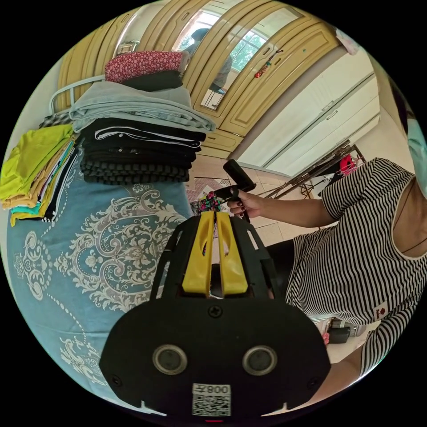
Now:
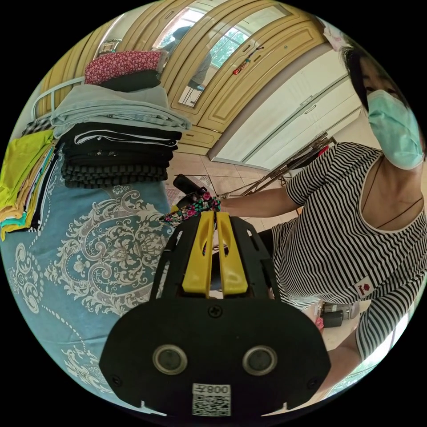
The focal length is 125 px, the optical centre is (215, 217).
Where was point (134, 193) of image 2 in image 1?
[154, 192]
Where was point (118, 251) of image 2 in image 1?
[133, 249]
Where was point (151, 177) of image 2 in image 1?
[173, 178]
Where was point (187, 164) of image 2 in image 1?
[207, 167]
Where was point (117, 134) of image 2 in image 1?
[140, 131]
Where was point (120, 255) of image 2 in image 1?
[135, 253]
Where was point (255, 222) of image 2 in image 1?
[273, 229]
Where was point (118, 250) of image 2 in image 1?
[134, 248]
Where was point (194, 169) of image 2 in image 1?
[215, 172]
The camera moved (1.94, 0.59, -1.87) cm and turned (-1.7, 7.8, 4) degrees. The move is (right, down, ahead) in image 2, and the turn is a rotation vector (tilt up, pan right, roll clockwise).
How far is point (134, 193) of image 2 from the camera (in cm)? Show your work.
In image 1: (154, 192)
Lens distortion: too large to triangulate
Depth by eye ≈ 53.0 cm
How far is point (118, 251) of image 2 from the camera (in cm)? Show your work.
In image 1: (133, 249)
Lens distortion: too large to triangulate
Depth by eye ≈ 41.8 cm
